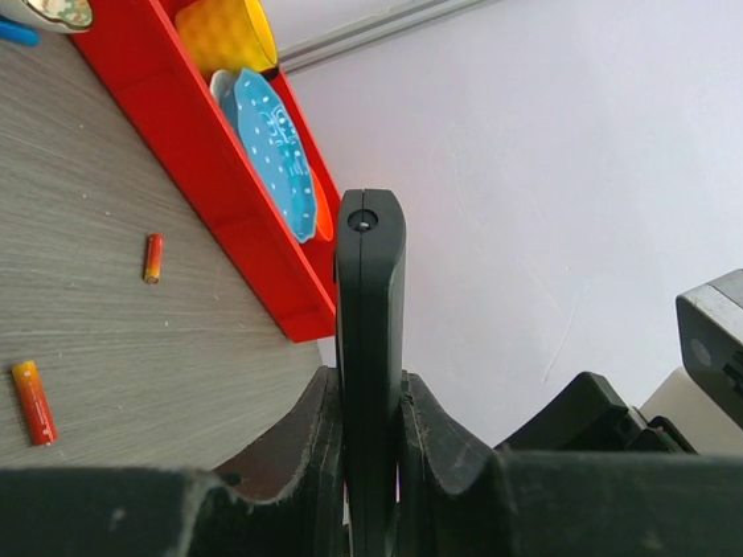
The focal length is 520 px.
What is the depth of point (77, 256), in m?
0.327
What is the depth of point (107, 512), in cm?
3.2
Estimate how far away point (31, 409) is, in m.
0.257
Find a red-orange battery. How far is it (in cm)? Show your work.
Location: (29, 386)
Opposite edges: (22, 364), (46, 444)
Size in pixels = sqrt((46 - 22)^2 + (444 - 364)^2) = 84 px
Actual size ≈ 4.2 cm
Depth = focal length * actual size / size in pixels = 520 * 4.2 / 84 = 26.0 cm
